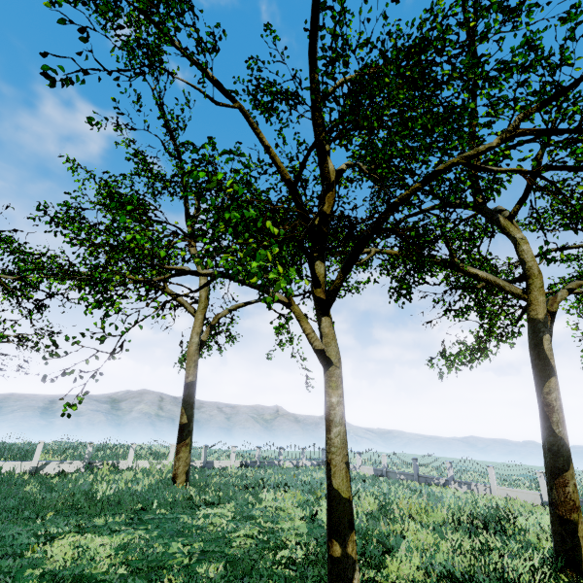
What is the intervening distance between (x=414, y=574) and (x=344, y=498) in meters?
3.93

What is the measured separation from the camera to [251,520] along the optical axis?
14147 millimetres

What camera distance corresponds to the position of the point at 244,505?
16.8 meters

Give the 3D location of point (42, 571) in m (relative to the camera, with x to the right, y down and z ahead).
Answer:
(-6.78, 7.61, 8.13)

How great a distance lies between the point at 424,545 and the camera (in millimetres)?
12071

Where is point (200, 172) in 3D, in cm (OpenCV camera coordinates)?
(-147, -190, 498)

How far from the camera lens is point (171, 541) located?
10901 millimetres

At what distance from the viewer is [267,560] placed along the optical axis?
9771mm

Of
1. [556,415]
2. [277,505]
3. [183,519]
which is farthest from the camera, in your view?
[277,505]

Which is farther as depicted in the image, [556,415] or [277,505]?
[277,505]

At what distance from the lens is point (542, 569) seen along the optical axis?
10.1m

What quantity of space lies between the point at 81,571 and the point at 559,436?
15620 mm

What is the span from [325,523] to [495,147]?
52.7 feet

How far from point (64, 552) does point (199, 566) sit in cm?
441

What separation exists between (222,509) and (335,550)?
9.92 m

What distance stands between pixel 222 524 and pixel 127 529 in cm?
376

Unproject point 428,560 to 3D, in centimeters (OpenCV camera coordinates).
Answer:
(443, 879, 1014)

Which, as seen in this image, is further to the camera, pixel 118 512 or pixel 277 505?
pixel 277 505

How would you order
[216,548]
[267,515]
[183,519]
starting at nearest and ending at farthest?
[216,548] < [183,519] < [267,515]

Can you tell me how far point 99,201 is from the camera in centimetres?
2733

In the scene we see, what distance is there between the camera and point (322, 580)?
8.49 metres

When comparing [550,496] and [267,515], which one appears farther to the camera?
[267,515]

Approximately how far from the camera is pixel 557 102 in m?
13.0
